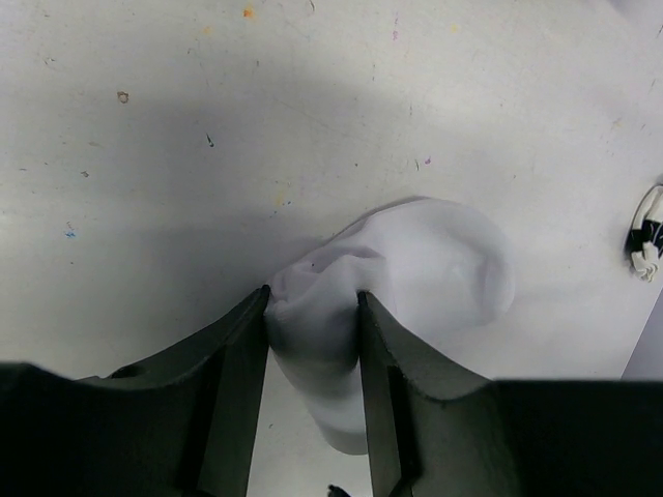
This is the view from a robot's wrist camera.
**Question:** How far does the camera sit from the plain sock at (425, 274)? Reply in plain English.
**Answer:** Maybe 20.1 cm.

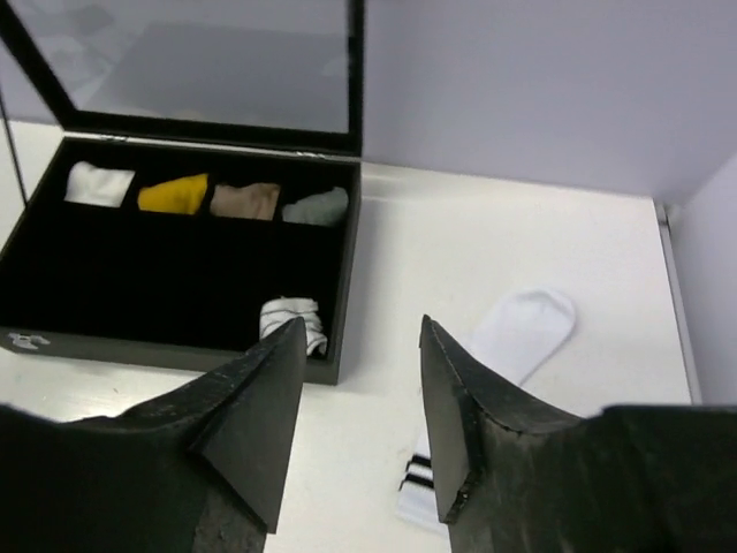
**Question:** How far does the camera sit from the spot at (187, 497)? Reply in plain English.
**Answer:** Maybe 6.2 cm.

